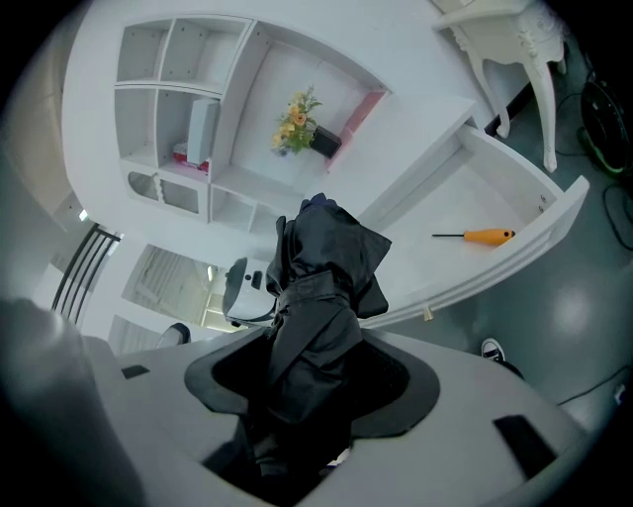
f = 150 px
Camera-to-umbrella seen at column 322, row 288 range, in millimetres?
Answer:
Somewhere near 95mm.
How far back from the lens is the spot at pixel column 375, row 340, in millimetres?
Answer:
The camera is 79mm from the spot at pixel column 375, row 340.
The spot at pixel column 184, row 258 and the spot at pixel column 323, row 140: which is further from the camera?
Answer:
The spot at pixel column 184, row 258 is more distant.
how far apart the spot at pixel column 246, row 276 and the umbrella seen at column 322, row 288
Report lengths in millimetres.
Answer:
Straight line: 1179mm.
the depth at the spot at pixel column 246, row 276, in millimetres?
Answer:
That's 1124mm.
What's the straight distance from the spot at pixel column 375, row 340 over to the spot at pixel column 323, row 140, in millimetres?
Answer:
Estimated: 695mm.
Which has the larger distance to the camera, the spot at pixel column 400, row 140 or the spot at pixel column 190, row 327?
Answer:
The spot at pixel column 190, row 327 is further.
